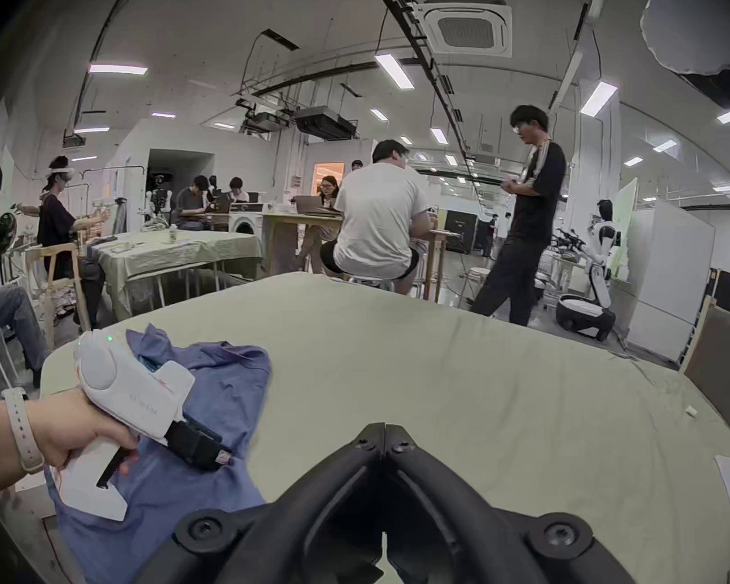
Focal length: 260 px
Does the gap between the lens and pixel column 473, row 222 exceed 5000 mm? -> yes
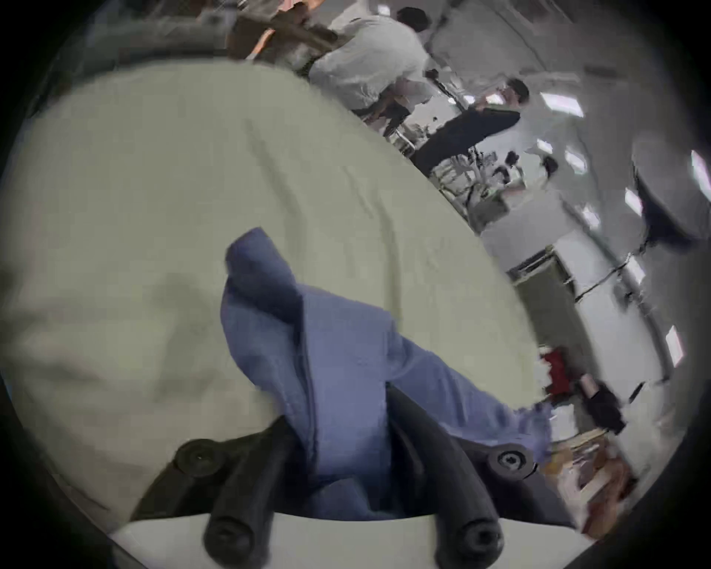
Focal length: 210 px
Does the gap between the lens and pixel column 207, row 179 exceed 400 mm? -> no
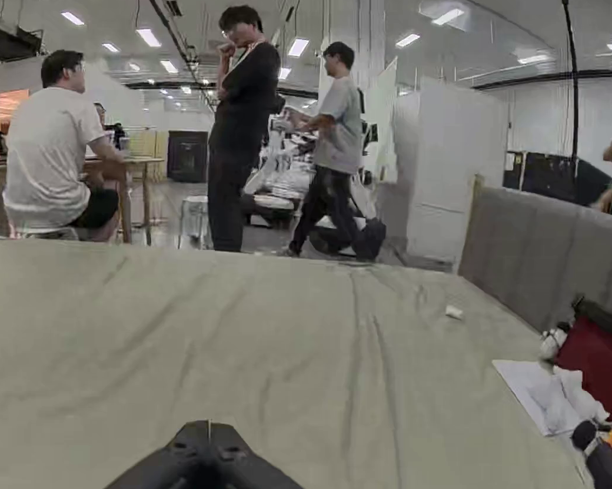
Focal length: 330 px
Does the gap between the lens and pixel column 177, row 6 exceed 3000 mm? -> yes
